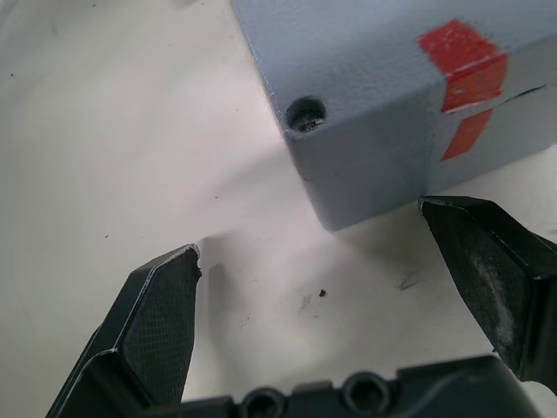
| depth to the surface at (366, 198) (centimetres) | 9 |
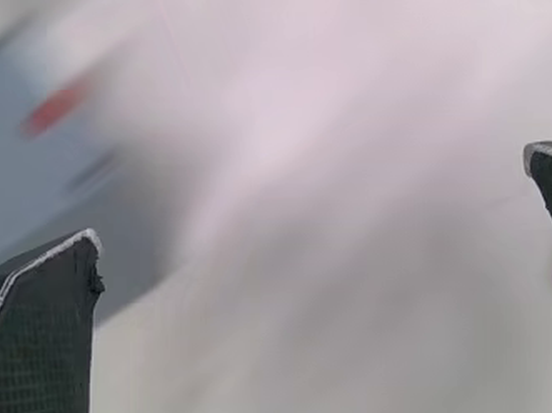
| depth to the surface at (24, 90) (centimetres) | 16 |
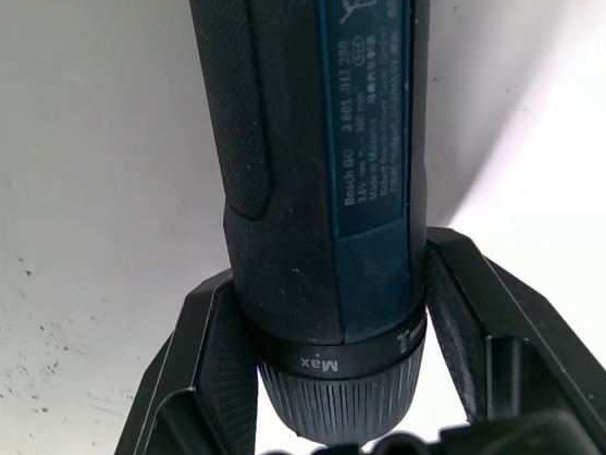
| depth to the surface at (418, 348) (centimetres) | 9 |
